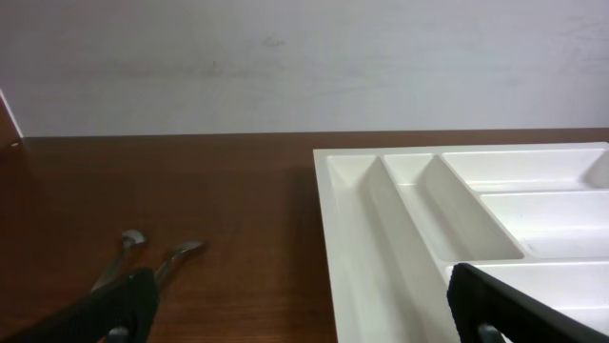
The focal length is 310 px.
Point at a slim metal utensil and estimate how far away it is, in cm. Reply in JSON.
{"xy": [134, 238], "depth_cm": 35.3}
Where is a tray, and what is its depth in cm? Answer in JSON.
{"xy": [439, 228], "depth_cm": 37.6}
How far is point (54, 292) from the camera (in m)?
0.29
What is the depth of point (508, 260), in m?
0.26
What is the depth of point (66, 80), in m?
0.56
